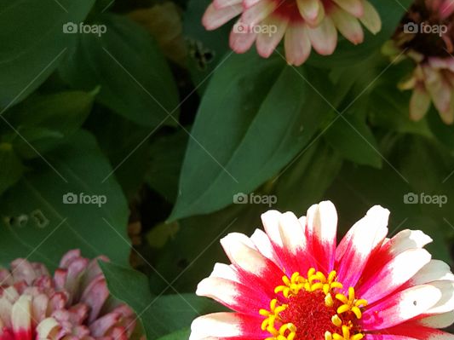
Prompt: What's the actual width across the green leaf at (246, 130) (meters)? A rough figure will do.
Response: approx. 0.03 meters

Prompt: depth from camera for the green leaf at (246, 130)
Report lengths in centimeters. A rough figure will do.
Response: approx. 37 centimeters

